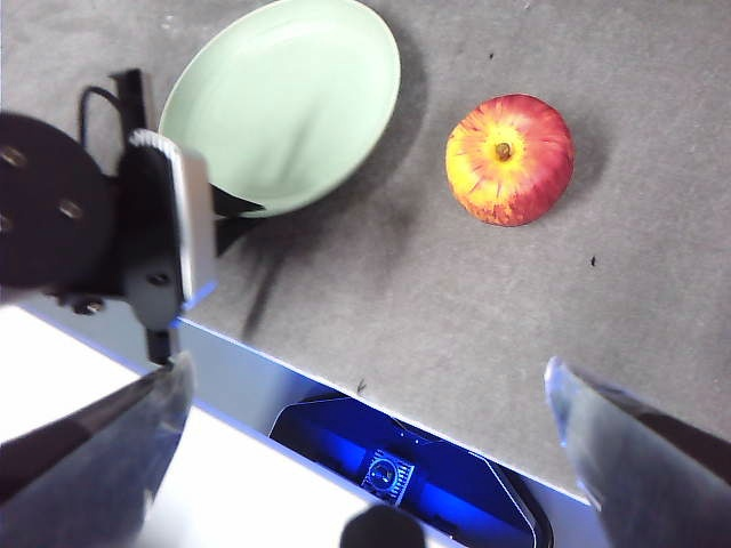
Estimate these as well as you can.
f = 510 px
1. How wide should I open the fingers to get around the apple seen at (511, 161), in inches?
Somewhere near 2.7 in.
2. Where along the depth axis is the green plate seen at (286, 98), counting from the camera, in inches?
The camera is 16.5 in from the green plate seen at (286, 98).
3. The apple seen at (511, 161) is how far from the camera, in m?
The camera is 0.276 m from the apple seen at (511, 161).
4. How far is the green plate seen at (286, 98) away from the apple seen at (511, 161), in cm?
About 22.0 cm.
